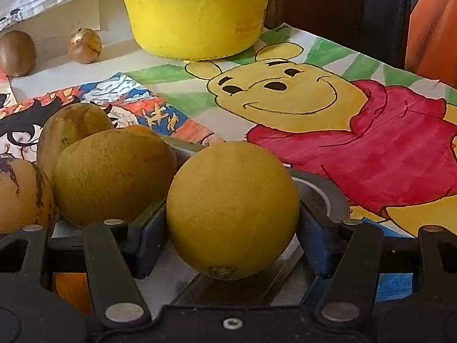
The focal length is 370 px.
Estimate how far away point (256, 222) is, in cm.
11.5
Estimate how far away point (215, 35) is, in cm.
39.7
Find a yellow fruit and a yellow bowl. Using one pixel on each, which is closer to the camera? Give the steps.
Yellow fruit: at (233, 203), depth ≈ 11.6 cm
Yellow bowl: at (175, 21), depth ≈ 38.2 cm
Compare the depths: 11.6 < 38.2
Closer: yellow fruit
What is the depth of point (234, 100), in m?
0.342
